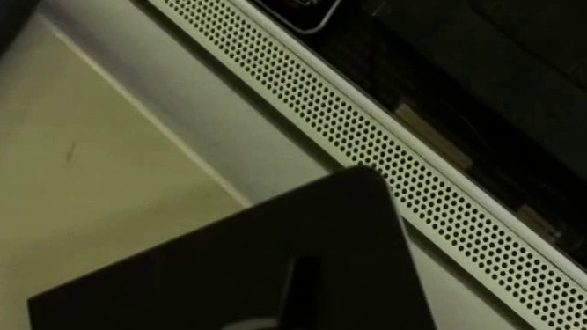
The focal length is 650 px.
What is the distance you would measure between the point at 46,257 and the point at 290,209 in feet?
0.34

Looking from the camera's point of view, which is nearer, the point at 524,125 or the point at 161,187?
the point at 161,187

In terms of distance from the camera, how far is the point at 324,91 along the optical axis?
1.351 ft

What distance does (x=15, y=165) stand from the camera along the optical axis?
26.3 centimetres

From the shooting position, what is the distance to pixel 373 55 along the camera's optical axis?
125.2cm

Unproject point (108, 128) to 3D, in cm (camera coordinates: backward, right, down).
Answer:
(-24.7, -6.6, -1.3)

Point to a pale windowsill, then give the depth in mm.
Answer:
(78, 197), 250 mm

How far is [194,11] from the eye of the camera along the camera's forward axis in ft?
1.49

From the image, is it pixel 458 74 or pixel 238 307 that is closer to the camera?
pixel 238 307

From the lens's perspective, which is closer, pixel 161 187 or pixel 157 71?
pixel 161 187

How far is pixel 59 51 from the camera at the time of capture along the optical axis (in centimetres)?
26.0

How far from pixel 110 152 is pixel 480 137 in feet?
2.77

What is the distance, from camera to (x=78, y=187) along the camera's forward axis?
0.821ft

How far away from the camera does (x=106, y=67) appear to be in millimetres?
254

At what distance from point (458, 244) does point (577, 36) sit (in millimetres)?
559

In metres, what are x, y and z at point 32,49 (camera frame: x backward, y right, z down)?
(-0.265, -0.098, -0.043)

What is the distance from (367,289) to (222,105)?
26.8cm

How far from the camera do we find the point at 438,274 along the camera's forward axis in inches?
14.54

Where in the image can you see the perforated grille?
(306, 91)
